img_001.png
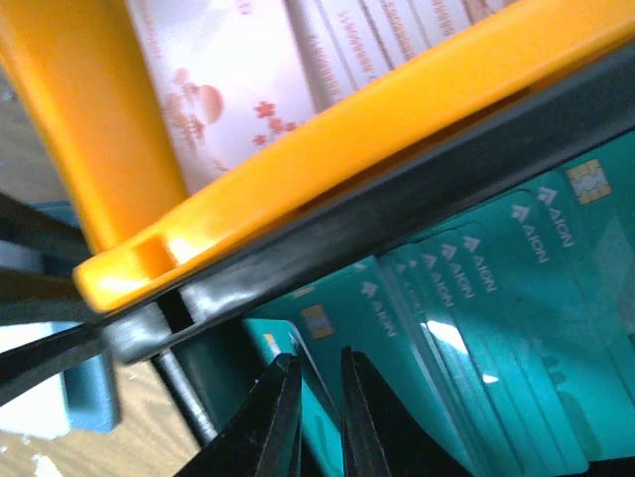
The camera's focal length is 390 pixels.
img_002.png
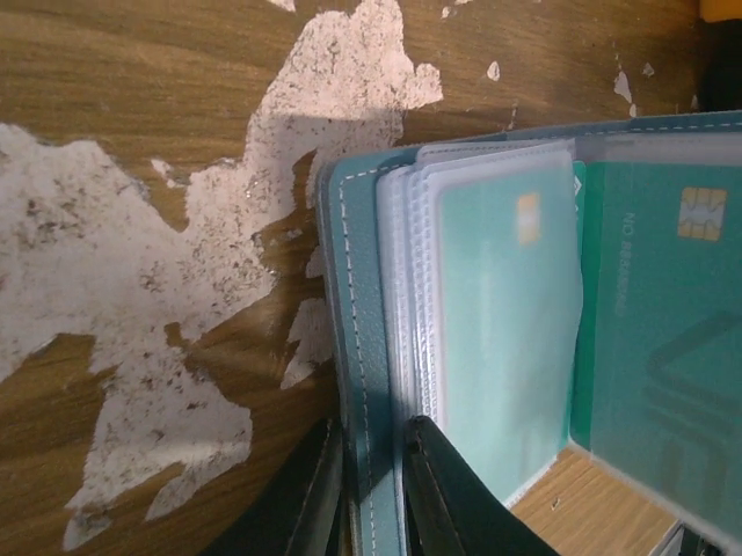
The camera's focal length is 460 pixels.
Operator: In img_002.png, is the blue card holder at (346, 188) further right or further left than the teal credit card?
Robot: left
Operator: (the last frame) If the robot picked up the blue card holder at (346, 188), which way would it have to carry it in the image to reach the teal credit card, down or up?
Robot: down
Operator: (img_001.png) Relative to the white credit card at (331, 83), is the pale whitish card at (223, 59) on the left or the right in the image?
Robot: left
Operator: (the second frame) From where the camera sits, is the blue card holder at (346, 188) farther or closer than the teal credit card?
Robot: closer
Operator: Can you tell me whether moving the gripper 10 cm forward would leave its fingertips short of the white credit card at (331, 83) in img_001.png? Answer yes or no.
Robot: no
